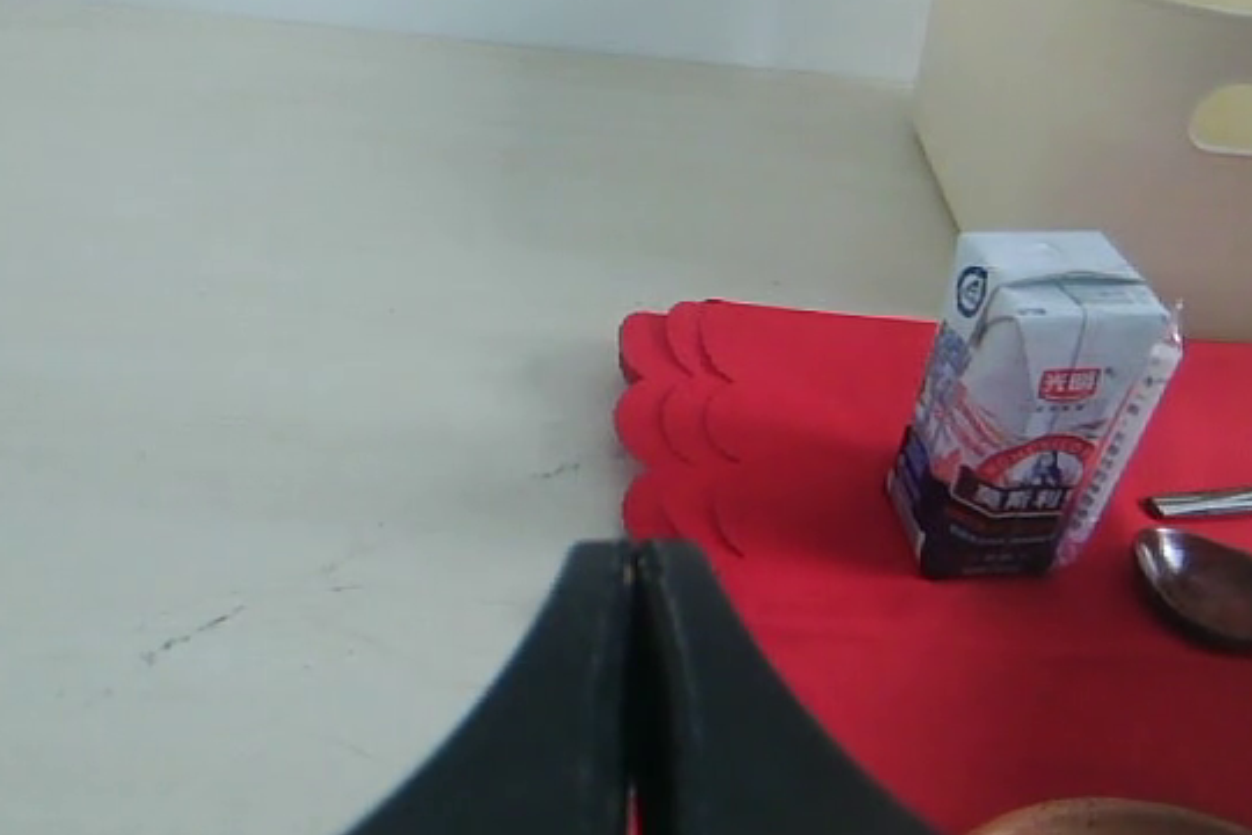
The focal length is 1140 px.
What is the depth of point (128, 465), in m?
0.38
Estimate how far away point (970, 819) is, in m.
0.29
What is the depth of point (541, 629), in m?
0.10
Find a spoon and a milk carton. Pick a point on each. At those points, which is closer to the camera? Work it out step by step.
Spoon: pixel (1227, 592), depth: about 35.0 cm
Milk carton: pixel (1051, 330), depth: about 29.1 cm
Depths: 29.1 < 35.0
Answer: milk carton
